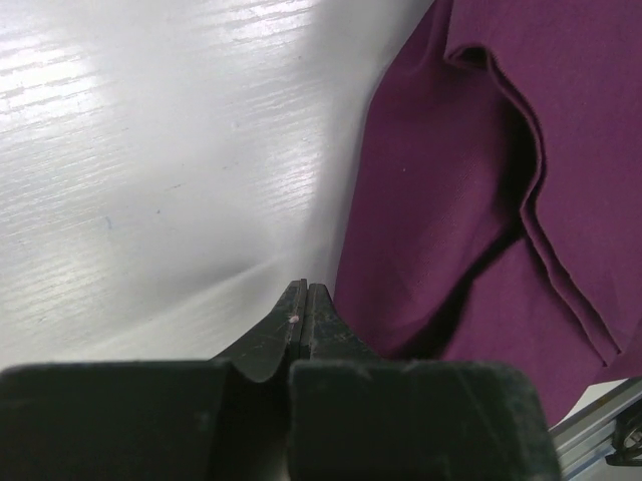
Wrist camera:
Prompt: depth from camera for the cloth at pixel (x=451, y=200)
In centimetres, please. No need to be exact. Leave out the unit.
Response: 15

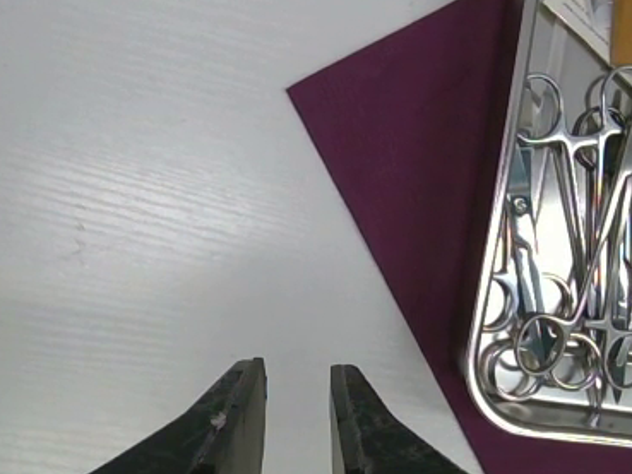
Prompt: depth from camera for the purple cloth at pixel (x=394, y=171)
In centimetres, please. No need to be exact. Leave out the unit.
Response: 31

